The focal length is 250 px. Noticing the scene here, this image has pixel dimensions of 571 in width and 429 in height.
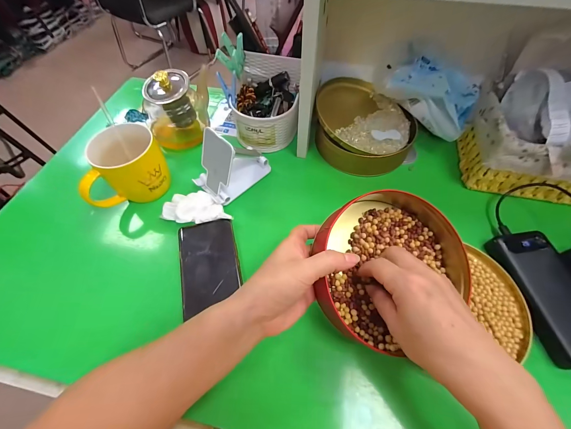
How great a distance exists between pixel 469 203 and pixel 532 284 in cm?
14.2

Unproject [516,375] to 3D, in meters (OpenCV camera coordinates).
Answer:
(0.162, 0.113, 0.179)

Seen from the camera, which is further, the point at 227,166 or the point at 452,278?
the point at 227,166

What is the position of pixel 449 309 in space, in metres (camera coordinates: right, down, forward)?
(0.128, 0.074, 0.199)

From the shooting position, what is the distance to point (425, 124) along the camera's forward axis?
0.429 m

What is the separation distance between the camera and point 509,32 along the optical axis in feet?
1.152

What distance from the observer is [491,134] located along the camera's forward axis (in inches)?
14.36

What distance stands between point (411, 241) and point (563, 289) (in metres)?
0.186

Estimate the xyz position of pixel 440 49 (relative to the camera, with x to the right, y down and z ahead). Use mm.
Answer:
(232, -246, 380)

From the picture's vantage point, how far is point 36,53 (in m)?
1.900

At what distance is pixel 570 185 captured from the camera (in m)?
0.361

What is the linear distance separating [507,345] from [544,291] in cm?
8.1

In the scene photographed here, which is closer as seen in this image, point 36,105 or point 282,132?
point 282,132

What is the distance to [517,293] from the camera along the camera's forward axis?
12.33 inches

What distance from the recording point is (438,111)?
40.2cm

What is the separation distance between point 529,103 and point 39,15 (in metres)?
2.797

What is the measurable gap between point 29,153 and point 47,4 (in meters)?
1.787

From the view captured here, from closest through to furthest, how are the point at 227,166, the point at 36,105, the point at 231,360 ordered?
the point at 231,360
the point at 227,166
the point at 36,105

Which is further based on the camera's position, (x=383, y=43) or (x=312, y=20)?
(x=383, y=43)

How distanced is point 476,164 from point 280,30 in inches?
14.88

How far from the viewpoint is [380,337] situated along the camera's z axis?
0.267m

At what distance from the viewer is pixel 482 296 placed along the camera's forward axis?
0.320 metres

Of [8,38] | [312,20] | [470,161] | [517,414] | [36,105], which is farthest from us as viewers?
[8,38]
